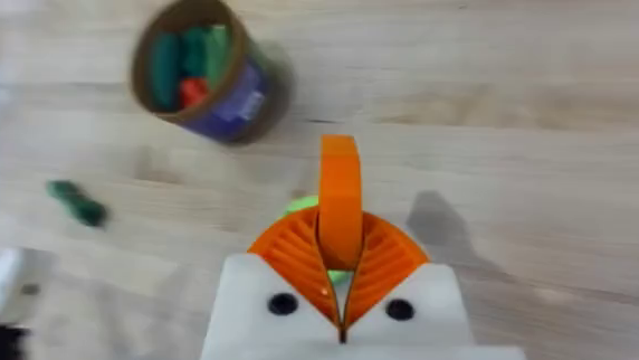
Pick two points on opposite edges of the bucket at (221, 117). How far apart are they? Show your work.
Physical span ≈ 15.1 cm
Edges: (140, 39), (270, 91)
Span in pixels = √((270 - 140)² + (91 - 39)²) = 140 px
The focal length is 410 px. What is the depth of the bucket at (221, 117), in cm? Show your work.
Depth = focal length · physical span / span in pixels = 410 · 15.1 / 140 = 44.2 cm
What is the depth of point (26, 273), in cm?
31.6
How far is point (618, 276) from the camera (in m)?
0.31
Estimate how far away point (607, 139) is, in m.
0.34
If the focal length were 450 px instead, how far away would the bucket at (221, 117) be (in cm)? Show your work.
Depth = focal length · physical span / span in pixels = 450 · 15.1 / 140 = 48.5 cm
